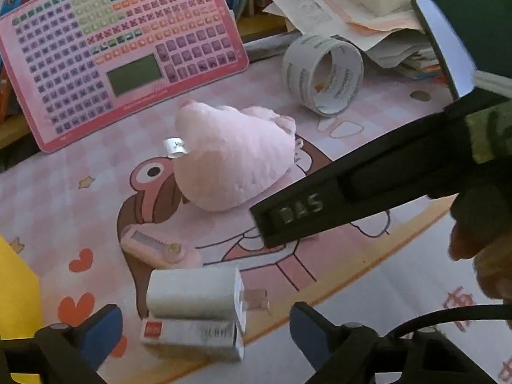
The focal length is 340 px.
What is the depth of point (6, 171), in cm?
42.7
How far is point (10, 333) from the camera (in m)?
0.183
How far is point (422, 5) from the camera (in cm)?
27.1
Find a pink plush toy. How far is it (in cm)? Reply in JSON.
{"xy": [240, 152], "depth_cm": 22.5}
